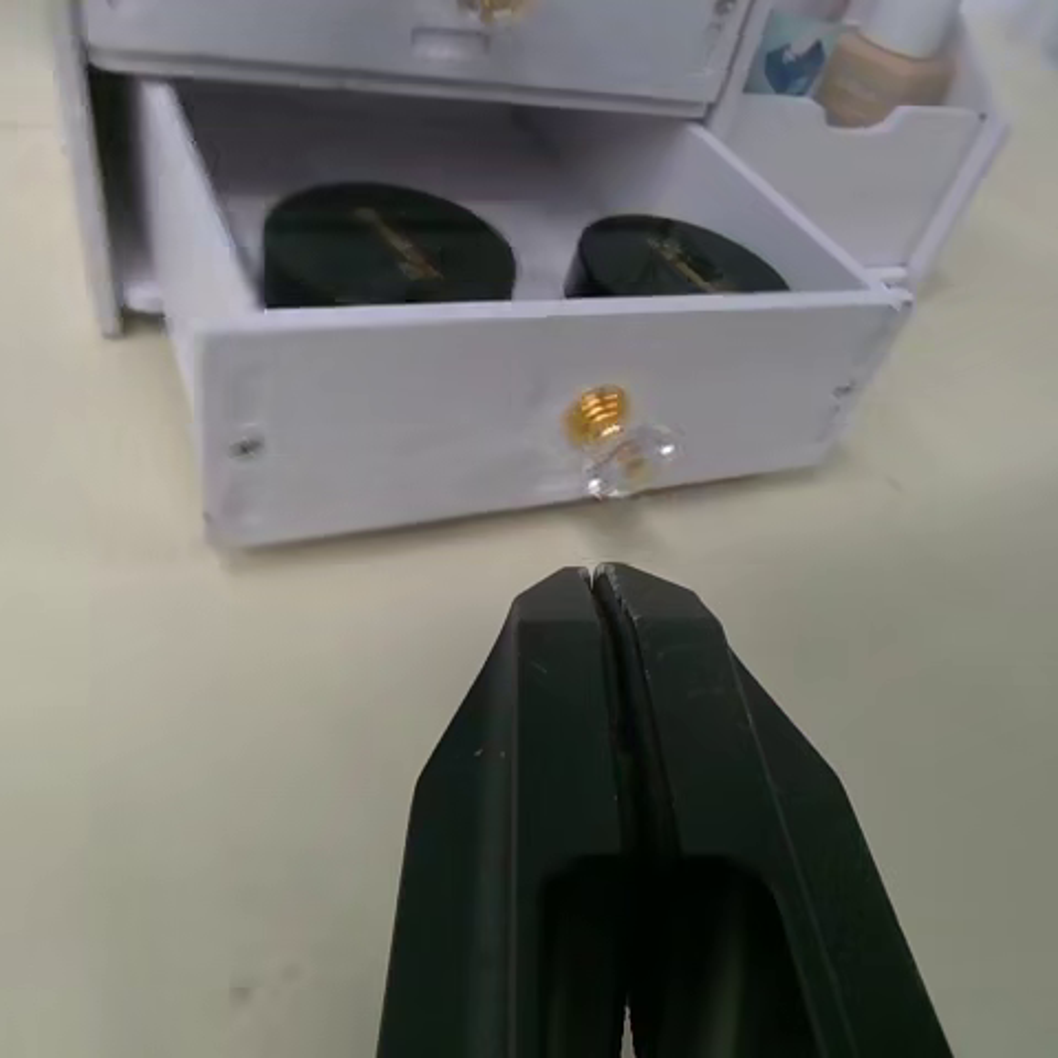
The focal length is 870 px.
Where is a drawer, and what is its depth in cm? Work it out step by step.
Pixel: (640, 54)
Edge pixels: (91, 57), (732, 57)
Apparent span = 732 - 91 = 641 px
Physical span ~ 16.1 cm
Depth = focal length * physical span / apparent span = 870 * 16.1 / 641 = 21.9 cm
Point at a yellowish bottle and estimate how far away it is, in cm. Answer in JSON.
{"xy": [891, 65], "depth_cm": 29.8}
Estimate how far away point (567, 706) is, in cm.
6.9
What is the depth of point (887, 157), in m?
0.303
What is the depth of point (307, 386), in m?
0.151
